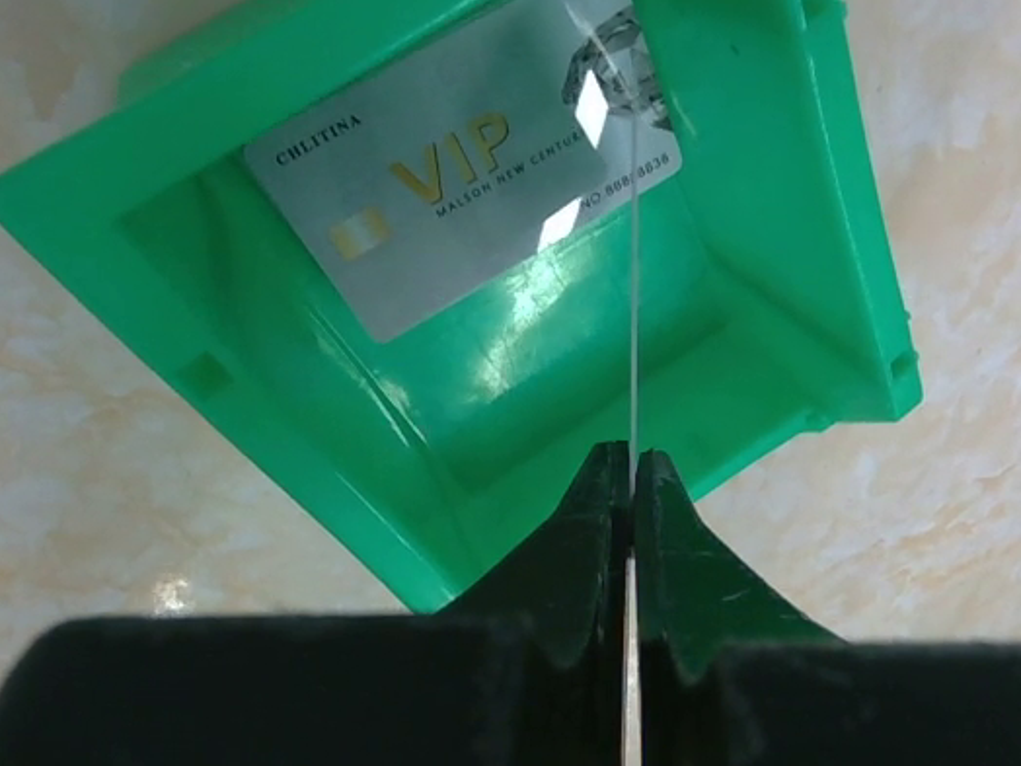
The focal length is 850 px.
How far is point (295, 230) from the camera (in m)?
0.173
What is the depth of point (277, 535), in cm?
23.4
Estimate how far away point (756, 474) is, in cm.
31.5
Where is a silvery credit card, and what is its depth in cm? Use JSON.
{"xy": [453, 166], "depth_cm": 18.0}
